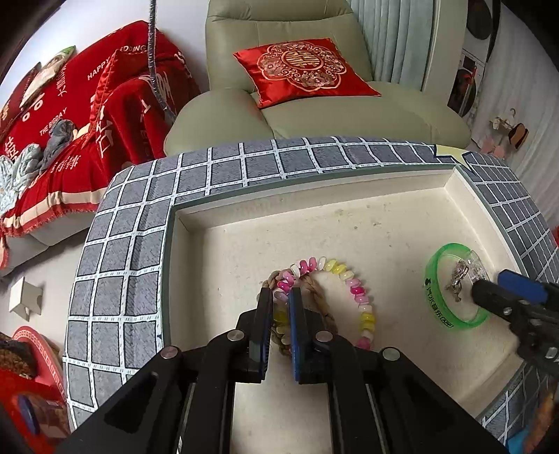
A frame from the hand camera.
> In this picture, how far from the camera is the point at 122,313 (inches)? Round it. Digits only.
5
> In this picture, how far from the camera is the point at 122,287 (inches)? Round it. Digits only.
6
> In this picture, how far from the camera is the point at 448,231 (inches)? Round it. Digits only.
7
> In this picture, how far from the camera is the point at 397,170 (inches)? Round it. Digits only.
7
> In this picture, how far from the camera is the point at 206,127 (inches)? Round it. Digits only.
16
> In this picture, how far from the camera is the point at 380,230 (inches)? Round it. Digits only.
7
